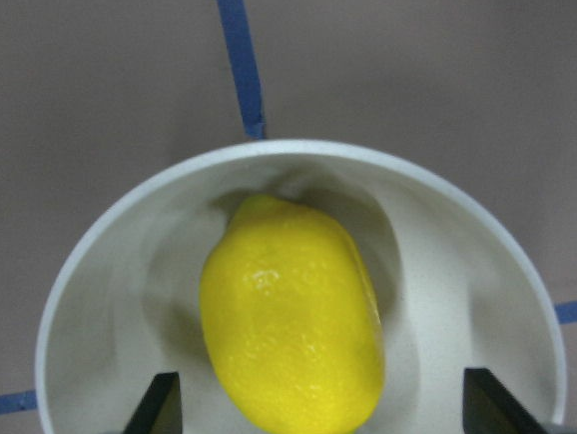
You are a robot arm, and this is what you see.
Compared with point column 520, row 272, is point column 93, row 189 farther from the camera? Write 1 for yes and 0 for no.
1
distance from camera to point column 0, row 282? Roughly is fine.
0.21 m
Is it point column 269, row 170 or point column 474, row 238 that's closer to the camera?
point column 474, row 238
In three-dimensional space, how far apart are point column 0, row 282 and point column 269, row 170? Roughly is fine.
0.14 m
Estimate how far from the lens point column 488, row 356 is. Roughly is fine.
0.16 m
